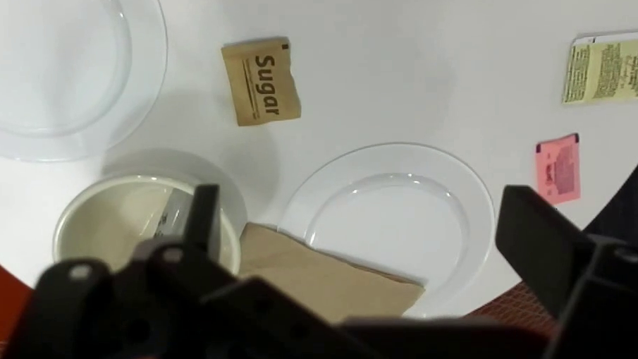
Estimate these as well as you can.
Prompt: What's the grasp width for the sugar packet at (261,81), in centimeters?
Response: 4.6 centimeters

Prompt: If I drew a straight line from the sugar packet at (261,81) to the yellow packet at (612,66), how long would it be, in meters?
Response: It comes to 0.265 meters.

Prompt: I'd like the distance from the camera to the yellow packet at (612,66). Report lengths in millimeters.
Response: About 390 millimeters.

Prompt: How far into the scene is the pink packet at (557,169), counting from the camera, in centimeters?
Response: The camera is 42.6 centimeters from the pink packet at (557,169).

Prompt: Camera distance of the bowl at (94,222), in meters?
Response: I'd say 0.369 meters.

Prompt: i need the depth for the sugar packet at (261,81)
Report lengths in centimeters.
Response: Depth: 37.8 centimeters.

